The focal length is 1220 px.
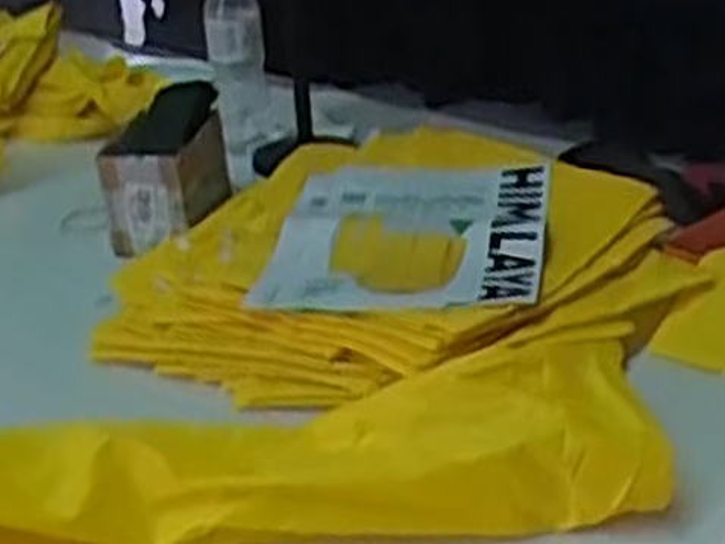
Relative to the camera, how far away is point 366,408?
0.78 metres

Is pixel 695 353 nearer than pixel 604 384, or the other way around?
pixel 604 384

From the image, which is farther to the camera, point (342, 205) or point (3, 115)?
point (3, 115)

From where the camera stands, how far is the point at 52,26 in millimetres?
1582

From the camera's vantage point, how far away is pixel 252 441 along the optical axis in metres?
0.75

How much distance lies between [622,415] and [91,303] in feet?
1.99

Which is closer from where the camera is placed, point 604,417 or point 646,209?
point 604,417

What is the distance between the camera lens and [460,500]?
735mm

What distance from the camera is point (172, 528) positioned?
0.73 meters

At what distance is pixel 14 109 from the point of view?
4.960 ft

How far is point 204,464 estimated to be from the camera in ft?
2.41

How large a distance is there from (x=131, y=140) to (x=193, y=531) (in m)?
0.56

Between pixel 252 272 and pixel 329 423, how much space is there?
274 mm

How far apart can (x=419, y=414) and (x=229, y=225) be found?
383mm

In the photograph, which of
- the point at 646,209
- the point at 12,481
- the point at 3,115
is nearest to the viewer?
the point at 12,481

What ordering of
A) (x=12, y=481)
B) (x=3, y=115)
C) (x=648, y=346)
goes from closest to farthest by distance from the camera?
(x=12, y=481) → (x=648, y=346) → (x=3, y=115)

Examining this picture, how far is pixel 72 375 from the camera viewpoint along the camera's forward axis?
121.4 cm

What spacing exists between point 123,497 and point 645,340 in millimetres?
442

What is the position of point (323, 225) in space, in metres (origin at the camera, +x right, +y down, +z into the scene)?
(-0.034, -0.042, 1.088)

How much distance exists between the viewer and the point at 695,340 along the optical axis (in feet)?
3.15

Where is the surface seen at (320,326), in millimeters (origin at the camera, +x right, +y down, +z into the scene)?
(-32, 42, 940)

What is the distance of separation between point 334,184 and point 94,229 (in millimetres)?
246

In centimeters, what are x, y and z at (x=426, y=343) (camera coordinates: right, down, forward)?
(4.7, 5.2, 88.0)
